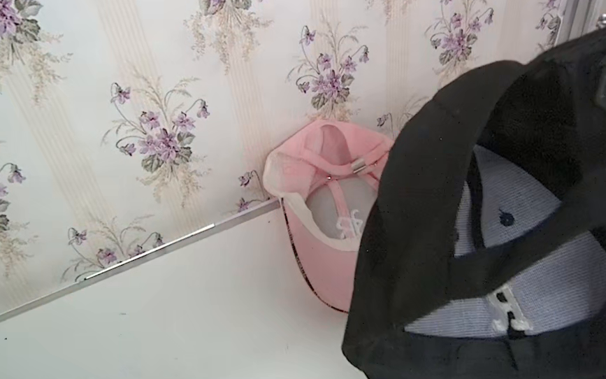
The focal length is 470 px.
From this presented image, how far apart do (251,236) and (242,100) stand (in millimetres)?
168

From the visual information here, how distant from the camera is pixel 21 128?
0.517 metres

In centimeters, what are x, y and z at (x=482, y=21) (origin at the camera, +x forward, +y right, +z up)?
(69.4, 28.0, 24.6)

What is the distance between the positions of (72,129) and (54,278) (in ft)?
0.646

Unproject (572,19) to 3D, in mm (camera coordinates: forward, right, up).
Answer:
(734, 450, 266)

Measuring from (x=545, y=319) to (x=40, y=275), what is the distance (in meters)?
0.601

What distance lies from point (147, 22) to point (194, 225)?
274mm

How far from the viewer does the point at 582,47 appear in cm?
17.0

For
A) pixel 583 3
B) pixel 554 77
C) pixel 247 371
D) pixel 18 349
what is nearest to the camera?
pixel 554 77

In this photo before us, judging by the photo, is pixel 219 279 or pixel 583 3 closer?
pixel 219 279

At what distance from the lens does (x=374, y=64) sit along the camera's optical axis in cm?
66.3

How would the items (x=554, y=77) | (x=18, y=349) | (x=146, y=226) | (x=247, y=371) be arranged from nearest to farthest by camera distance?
(x=554, y=77)
(x=247, y=371)
(x=18, y=349)
(x=146, y=226)

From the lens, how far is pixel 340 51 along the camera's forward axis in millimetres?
627

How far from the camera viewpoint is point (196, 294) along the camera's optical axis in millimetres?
584

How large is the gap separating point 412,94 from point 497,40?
0.540 feet

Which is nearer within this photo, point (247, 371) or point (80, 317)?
point (247, 371)

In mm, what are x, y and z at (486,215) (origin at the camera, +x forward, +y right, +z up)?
(215, 85, -11)

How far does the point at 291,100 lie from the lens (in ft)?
2.097

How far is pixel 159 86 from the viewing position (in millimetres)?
553

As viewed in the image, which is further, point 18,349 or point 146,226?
point 146,226

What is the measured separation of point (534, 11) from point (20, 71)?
71.5 cm

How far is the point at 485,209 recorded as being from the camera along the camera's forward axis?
216 mm

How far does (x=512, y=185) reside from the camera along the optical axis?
8.62 inches
